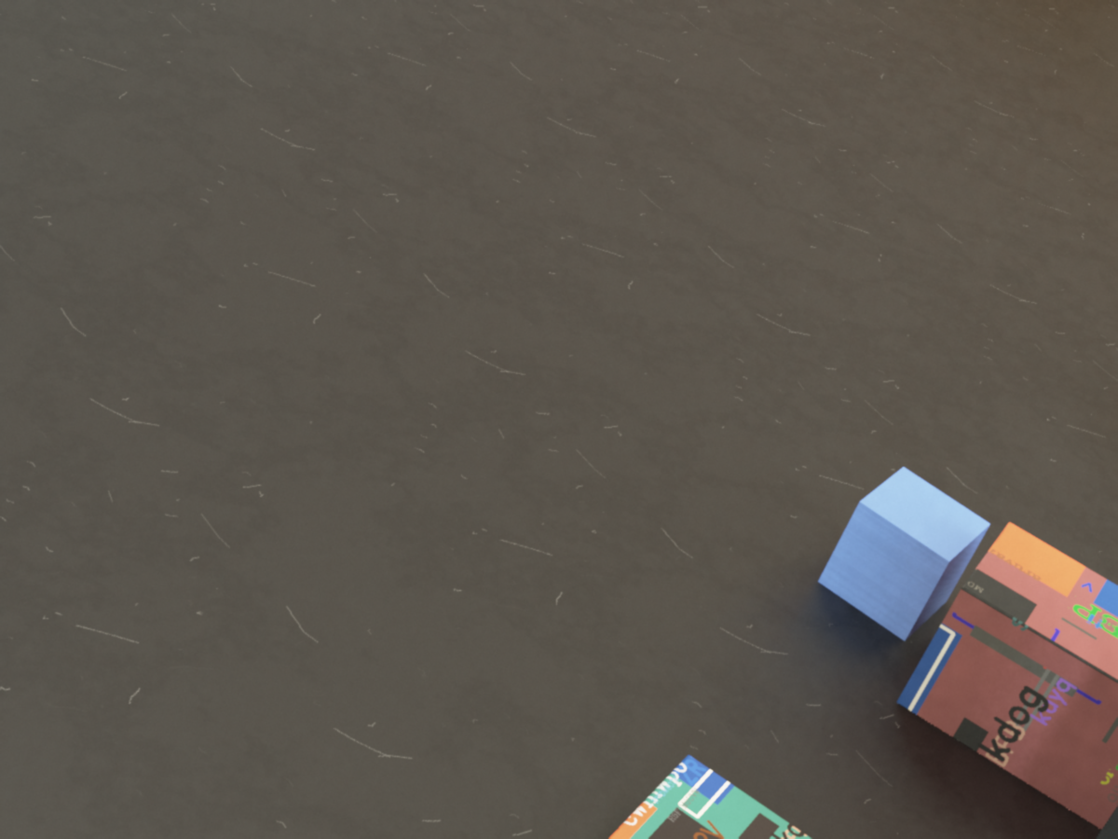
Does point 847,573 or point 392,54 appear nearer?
point 847,573

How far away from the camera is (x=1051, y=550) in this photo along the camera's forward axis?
1.00 meters

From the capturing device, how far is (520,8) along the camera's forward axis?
1.50 meters

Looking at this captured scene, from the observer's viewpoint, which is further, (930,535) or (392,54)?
(392,54)

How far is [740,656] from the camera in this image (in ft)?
3.21

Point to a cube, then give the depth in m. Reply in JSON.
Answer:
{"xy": [903, 553], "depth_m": 1.017}

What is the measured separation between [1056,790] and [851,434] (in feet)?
0.89

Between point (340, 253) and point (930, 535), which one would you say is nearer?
point (930, 535)

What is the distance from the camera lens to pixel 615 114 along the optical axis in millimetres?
1412

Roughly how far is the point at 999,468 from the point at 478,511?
34.8 centimetres

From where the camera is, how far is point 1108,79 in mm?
1799

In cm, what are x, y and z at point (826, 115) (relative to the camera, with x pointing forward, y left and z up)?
(153.2, -19.2, 21.9)

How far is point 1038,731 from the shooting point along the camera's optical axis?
95.9 cm

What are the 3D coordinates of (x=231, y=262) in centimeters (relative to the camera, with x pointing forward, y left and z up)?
(110.6, 17.0, 8.1)

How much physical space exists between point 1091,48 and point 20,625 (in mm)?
1280

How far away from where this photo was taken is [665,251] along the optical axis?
4.192ft

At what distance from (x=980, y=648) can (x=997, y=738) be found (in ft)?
0.15

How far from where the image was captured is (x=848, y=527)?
102.9 centimetres
